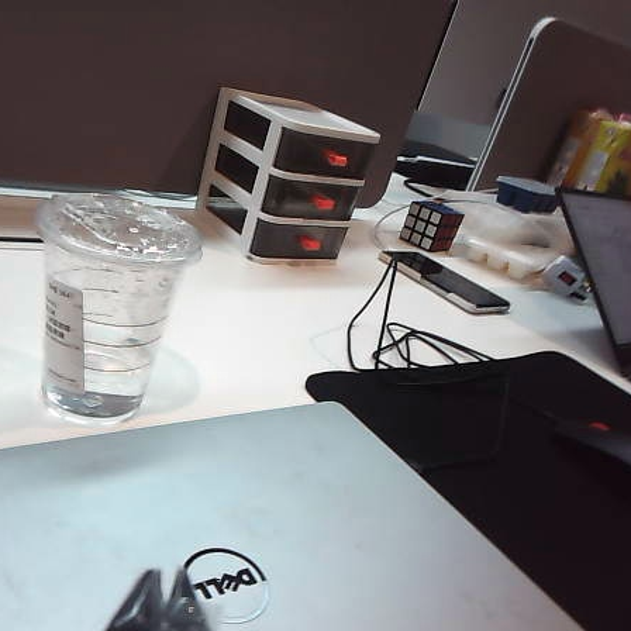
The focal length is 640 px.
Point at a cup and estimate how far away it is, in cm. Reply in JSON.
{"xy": [119, 254], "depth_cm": 33.1}
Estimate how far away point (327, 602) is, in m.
0.29
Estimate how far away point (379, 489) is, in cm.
37.1
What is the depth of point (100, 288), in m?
0.34
